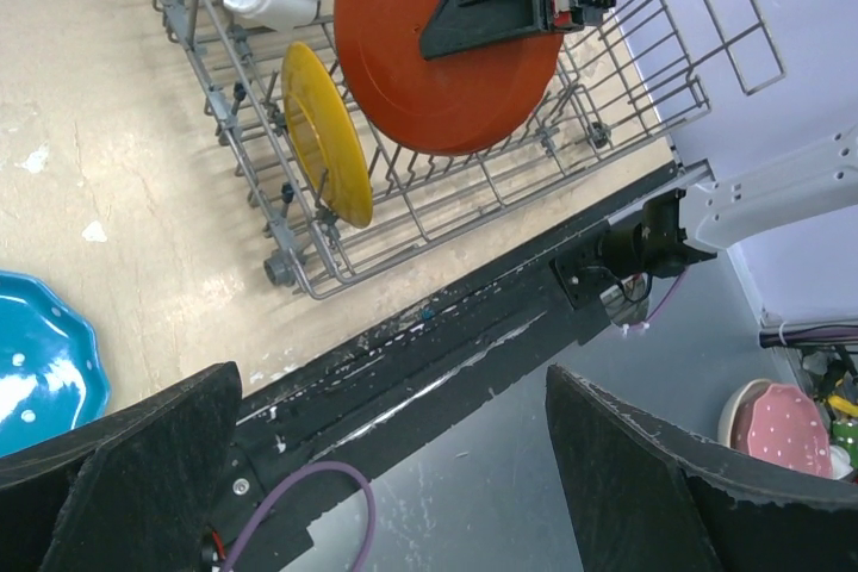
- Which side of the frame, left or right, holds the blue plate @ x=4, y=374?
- Left
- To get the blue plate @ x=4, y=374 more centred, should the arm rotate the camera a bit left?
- Yes
